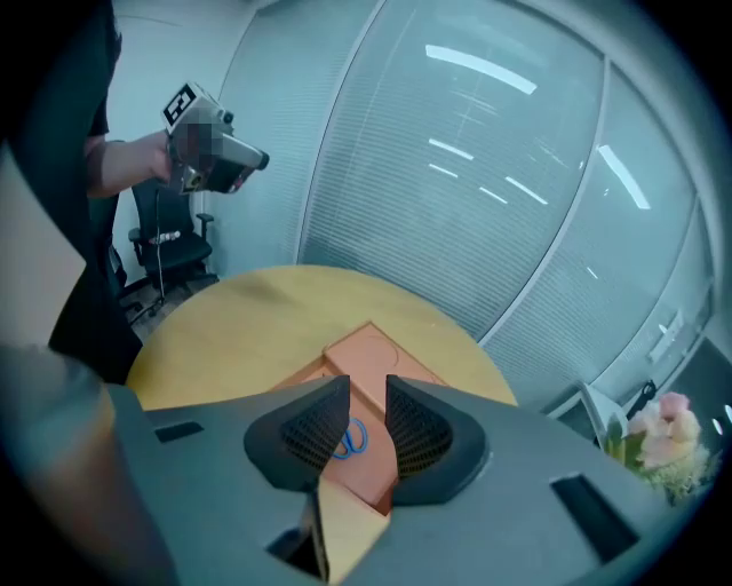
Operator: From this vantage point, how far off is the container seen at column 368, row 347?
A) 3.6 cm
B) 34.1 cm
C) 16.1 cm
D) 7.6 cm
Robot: B
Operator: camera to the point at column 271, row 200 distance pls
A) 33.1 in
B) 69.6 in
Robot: A
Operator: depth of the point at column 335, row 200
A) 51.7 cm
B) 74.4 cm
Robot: B
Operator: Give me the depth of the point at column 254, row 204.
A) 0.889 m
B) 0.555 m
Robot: A
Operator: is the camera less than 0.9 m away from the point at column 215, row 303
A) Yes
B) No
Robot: A
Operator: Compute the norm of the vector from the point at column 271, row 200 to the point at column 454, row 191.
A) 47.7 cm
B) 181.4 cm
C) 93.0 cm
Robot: C
